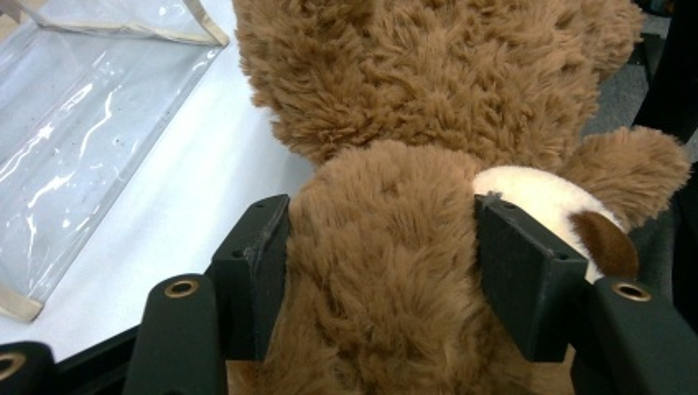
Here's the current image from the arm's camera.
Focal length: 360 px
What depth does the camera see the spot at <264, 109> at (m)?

0.264 m or so.

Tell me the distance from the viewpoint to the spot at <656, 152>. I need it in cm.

Roughly 13.4 cm.

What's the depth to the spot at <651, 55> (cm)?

Roughly 112.9 cm.

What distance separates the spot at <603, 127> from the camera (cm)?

Approximately 101.6 cm.

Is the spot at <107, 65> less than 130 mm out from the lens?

No

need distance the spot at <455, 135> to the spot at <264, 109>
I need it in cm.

Somewhere around 16.2 cm.

